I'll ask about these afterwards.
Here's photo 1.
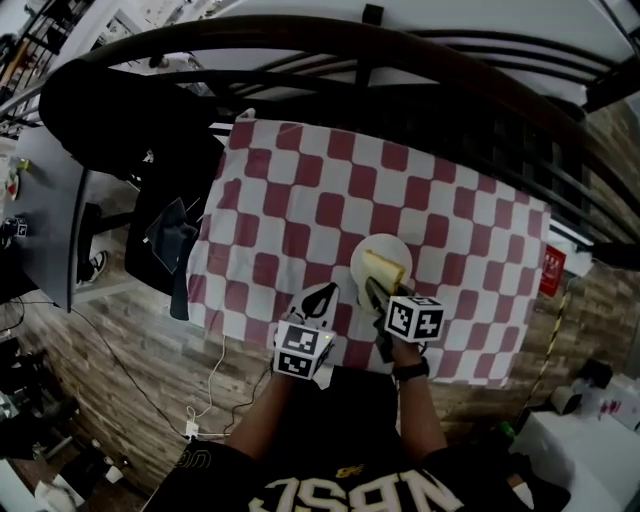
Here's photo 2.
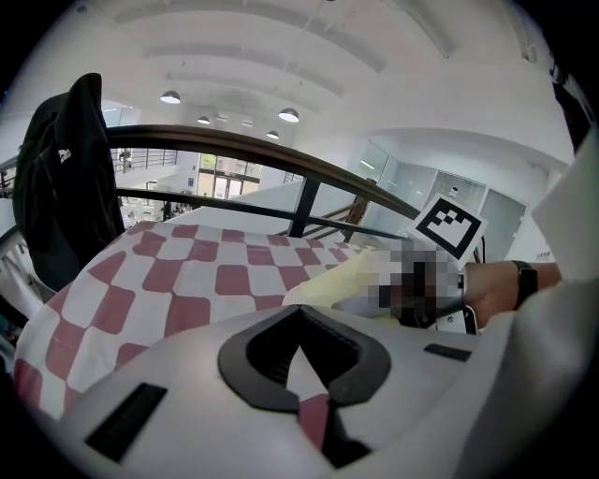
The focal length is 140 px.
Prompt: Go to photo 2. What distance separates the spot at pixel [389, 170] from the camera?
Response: Approximately 3.36 meters.

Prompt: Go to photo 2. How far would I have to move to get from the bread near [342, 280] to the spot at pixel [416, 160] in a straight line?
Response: Approximately 4.29 meters.

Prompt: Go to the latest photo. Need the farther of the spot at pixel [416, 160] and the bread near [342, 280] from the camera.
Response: The spot at pixel [416, 160].

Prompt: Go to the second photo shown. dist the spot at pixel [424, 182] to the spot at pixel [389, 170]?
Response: Approximately 1.00 meters.

